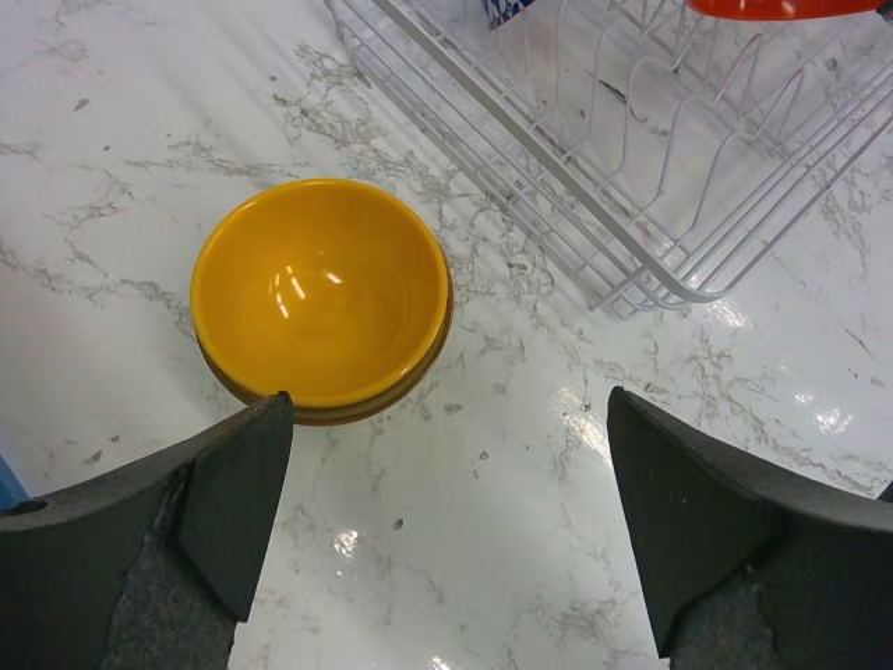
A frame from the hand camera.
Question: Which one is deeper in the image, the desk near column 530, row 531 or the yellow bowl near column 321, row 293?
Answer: the desk

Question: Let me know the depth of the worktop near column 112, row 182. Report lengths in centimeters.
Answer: approx. 34.9cm

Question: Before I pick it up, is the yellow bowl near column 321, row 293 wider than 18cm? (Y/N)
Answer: N

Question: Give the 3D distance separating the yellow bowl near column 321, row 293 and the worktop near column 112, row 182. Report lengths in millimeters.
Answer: approx. 189mm

